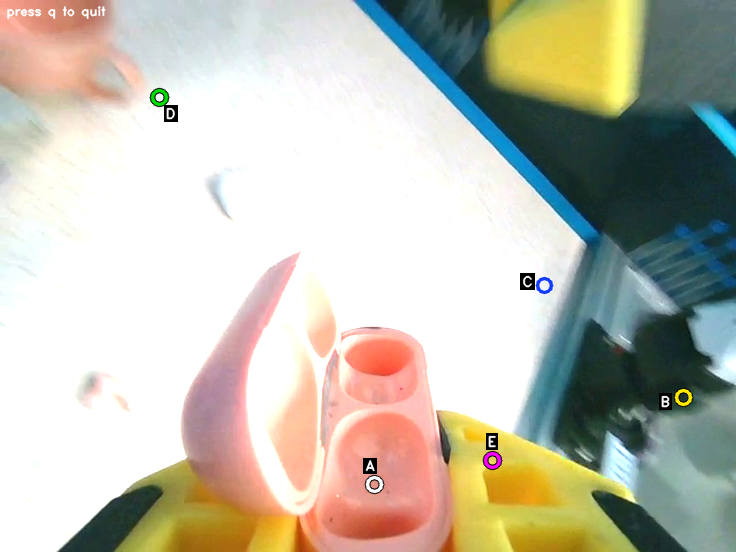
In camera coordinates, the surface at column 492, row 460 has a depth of 2.6 in.
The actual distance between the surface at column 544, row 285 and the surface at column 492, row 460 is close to 22.1 in.
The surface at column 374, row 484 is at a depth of 2.5 in.
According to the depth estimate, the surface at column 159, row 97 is 16.3 in from the camera.
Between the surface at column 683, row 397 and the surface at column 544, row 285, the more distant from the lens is the surface at column 544, row 285.
